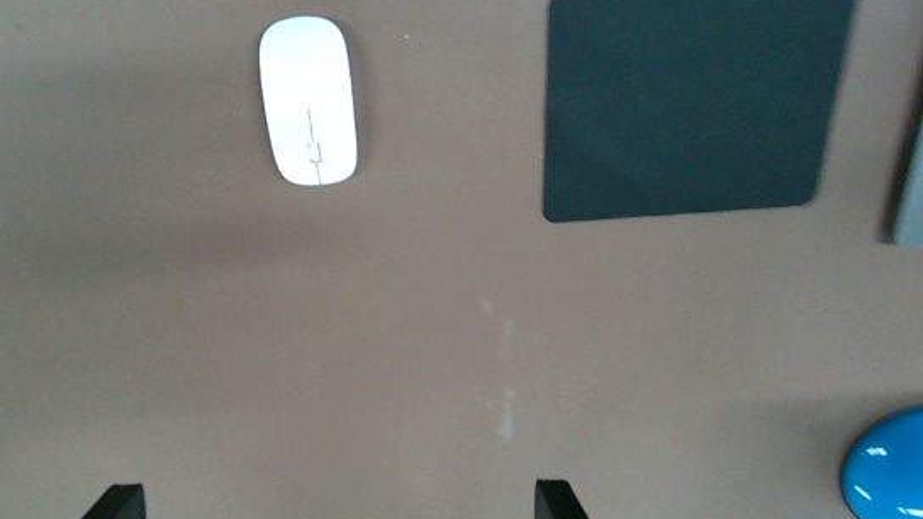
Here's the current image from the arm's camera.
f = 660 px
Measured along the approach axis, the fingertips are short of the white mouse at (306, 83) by 28 cm.
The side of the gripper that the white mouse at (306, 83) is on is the left.
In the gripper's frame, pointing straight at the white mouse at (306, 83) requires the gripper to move up.
